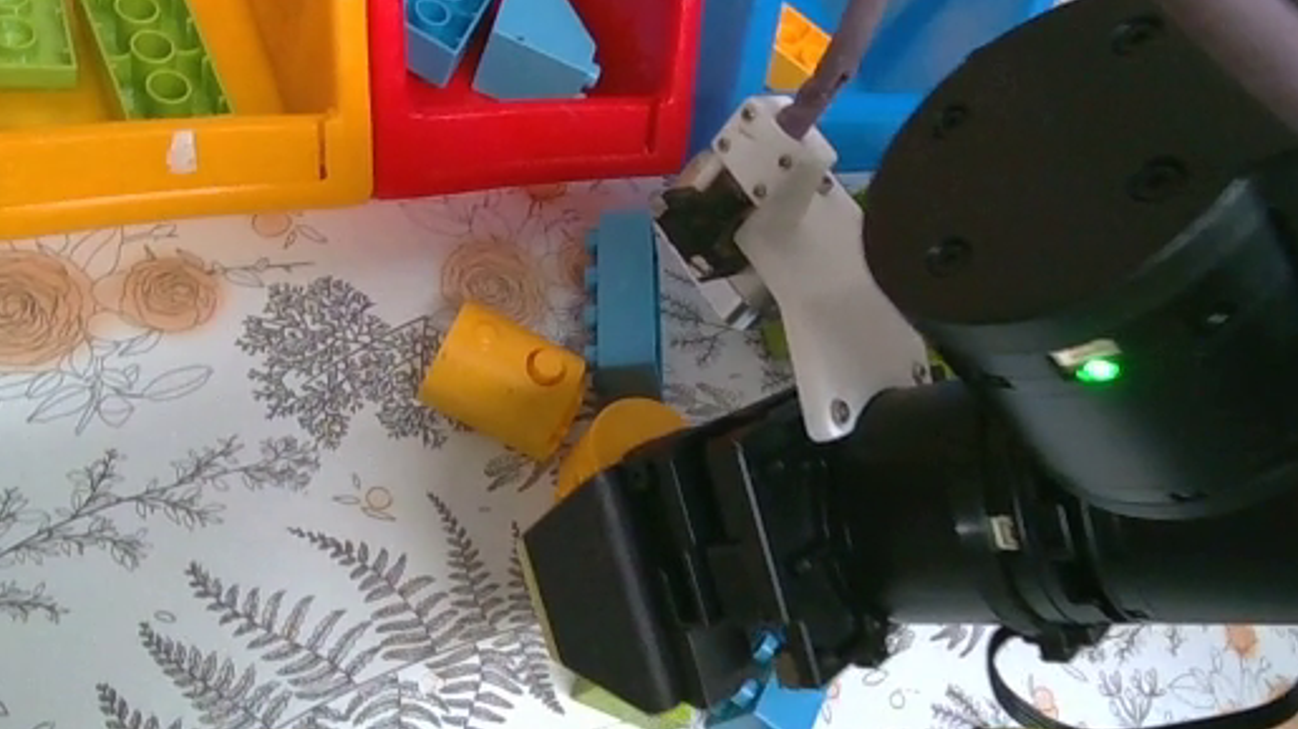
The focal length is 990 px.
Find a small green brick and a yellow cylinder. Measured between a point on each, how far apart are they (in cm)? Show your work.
Small green brick: at (6, 6), depth: about 29.8 cm
Yellow cylinder: at (500, 379), depth: about 30.4 cm
Gap across the image: about 19.0 cm
Depth gap = 30.4 - 29.8 = 0.6 cm
Total distance = sqrt(gap across the image^2 + depth gap^2) = sqrt(19.0^2 + 0.6^2) = 19.0 cm
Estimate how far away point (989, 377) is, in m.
0.14
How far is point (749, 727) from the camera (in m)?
0.29
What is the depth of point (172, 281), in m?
0.30
